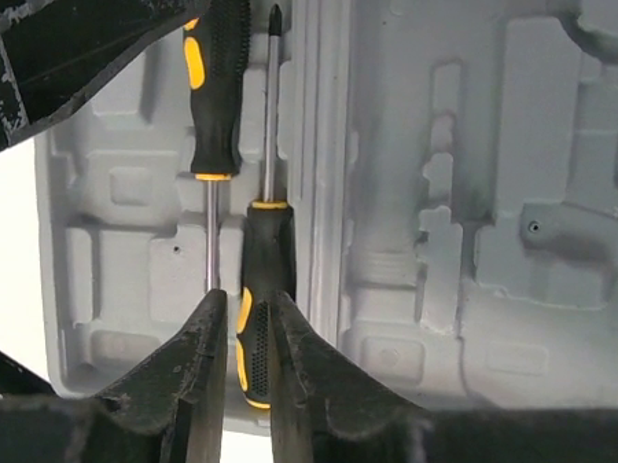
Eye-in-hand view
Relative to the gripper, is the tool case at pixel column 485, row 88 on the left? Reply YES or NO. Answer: NO.
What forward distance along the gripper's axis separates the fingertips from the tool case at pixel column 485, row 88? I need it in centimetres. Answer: 8.2 centimetres.
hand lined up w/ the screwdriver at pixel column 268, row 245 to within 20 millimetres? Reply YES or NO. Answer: NO.
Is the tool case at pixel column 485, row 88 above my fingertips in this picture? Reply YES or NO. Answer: YES.
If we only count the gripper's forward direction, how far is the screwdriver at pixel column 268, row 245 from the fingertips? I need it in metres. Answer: 0.049 metres.
